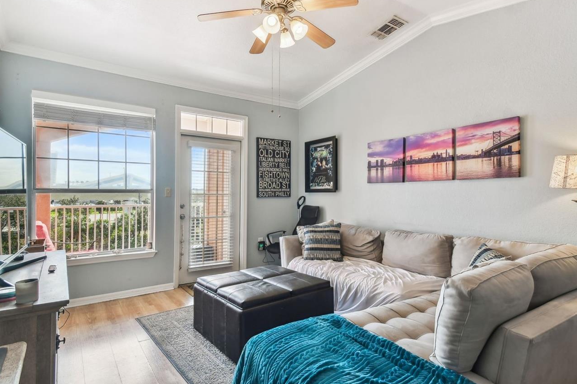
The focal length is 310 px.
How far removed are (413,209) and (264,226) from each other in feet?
7.41

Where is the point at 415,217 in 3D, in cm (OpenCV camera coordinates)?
(141, 28, 346)

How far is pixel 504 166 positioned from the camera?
8.93 ft

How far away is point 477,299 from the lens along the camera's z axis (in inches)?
47.4

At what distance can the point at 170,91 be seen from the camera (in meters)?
4.02

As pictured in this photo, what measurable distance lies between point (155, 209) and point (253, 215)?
1426 mm

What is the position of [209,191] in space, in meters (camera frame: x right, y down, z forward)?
(-1.12, -0.02, 4.38)

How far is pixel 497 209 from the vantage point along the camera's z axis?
110 inches

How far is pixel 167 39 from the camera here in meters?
3.11

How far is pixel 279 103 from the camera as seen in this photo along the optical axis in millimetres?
4983

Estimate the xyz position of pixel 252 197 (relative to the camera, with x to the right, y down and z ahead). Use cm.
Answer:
(-55, 8, 472)

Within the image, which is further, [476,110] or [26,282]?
[476,110]

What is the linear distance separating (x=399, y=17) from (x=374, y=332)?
2.96 metres

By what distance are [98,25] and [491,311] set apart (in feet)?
11.9

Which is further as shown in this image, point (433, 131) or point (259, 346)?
point (433, 131)

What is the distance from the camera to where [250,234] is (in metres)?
4.70

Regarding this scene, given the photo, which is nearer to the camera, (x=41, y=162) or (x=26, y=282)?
(x=26, y=282)

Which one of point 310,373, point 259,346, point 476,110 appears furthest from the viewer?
point 476,110

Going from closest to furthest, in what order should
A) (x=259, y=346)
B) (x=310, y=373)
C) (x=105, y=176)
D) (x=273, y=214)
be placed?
(x=310, y=373)
(x=259, y=346)
(x=105, y=176)
(x=273, y=214)

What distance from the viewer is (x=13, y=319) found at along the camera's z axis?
1367mm

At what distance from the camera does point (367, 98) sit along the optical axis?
157 inches

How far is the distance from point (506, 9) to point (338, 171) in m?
2.51

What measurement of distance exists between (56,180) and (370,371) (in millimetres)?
3614
